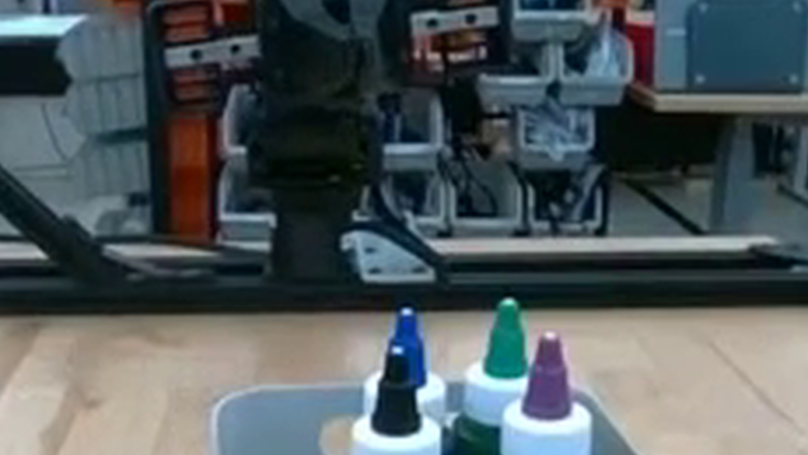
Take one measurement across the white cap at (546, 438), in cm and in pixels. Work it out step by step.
Physical size ≈ 2.9 cm
Edge pixels: (501, 435), (592, 441)
Size in pixels = sqrt((592 - 501)^2 + (441 - 435)^2) = 91 px
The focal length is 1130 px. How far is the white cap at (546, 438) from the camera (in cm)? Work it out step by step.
Depth = focal length * physical size / size in pixels = 1130 * 2.9 / 91 = 36.0 cm
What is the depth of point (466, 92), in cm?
232.0
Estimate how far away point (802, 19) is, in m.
2.231
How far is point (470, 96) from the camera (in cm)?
232.8
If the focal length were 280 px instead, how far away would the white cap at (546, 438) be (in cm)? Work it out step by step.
Depth = focal length * physical size / size in pixels = 280 * 2.9 / 91 = 8.9 cm
